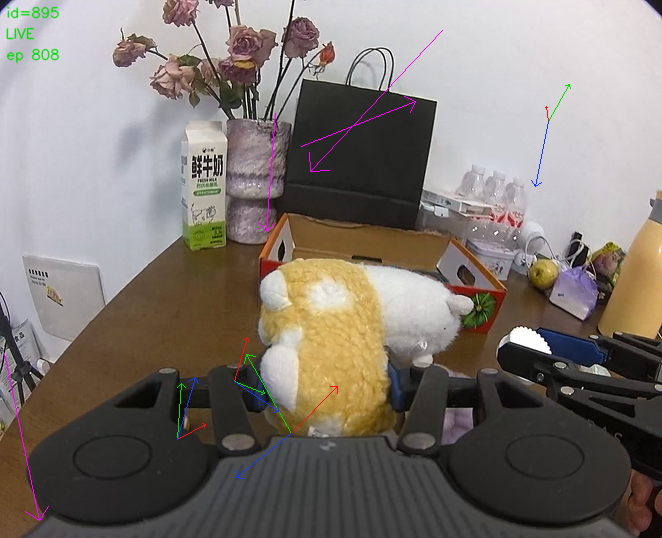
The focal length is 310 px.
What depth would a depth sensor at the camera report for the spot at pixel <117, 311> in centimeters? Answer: Roughly 33.4 centimetres from the viewpoint.
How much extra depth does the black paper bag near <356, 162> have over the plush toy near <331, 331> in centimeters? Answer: It's 41.8 centimetres farther away.
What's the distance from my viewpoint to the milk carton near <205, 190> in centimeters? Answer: Roughly 50.3 centimetres.
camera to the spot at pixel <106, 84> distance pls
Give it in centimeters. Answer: Looks like 51.9 centimetres.
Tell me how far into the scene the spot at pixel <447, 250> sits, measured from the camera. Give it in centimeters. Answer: It's 58.2 centimetres away.
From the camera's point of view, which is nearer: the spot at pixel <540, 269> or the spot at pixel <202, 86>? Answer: It's the spot at pixel <202, 86>.
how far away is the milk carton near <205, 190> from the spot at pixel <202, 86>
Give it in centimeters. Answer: My estimate is 19.2 centimetres.
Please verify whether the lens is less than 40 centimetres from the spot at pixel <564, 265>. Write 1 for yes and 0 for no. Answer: 0
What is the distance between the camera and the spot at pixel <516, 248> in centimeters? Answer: Somewhere near 69.6 centimetres.
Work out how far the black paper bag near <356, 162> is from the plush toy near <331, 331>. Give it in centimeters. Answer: It's about 47.9 centimetres.
